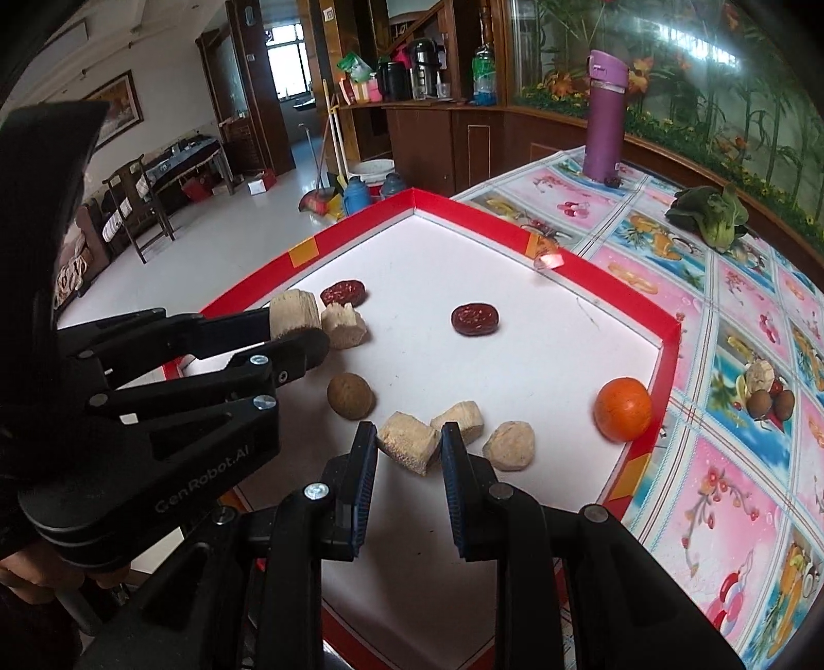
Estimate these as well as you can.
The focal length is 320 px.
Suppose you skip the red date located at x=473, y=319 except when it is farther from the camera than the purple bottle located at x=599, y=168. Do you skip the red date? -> yes
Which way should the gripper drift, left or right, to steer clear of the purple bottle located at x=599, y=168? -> left
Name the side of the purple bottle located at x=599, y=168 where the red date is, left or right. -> left
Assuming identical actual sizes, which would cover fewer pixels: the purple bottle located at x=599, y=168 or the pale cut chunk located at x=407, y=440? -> the purple bottle
